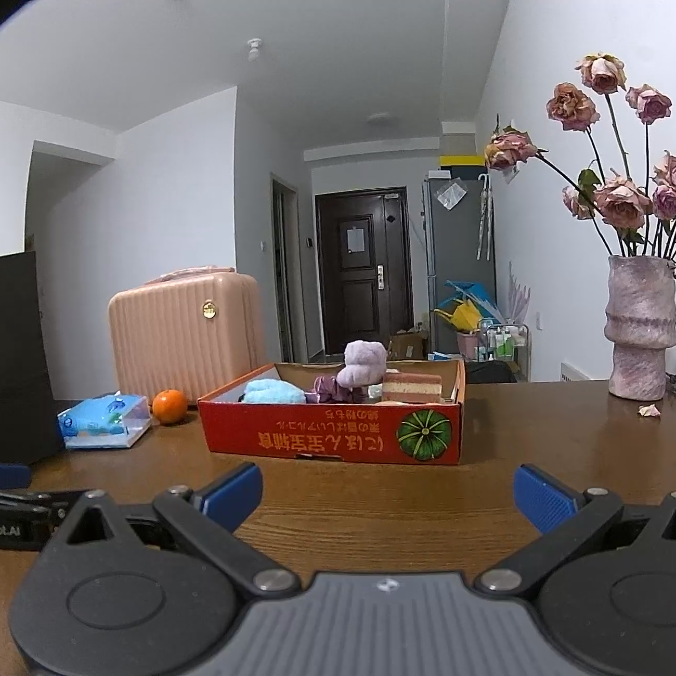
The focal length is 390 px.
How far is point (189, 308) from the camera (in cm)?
59.0
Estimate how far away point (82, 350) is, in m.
2.959
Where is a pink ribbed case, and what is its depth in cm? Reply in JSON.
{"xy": [167, 343], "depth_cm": 60.7}
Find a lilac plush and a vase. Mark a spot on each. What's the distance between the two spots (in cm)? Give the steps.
Lilac plush: pixel (363, 369), depth ≈ 44.1 cm
Vase: pixel (641, 311), depth ≈ 50.9 cm
Offset across the image ≈ 43.4 cm
Depth offset = 50.9 − 44.1 = 6.8 cm
Straight-line distance = √(offset across the image² + depth offset²) = √(43.4² + 6.8²) = 43.9 cm
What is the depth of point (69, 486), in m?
0.348
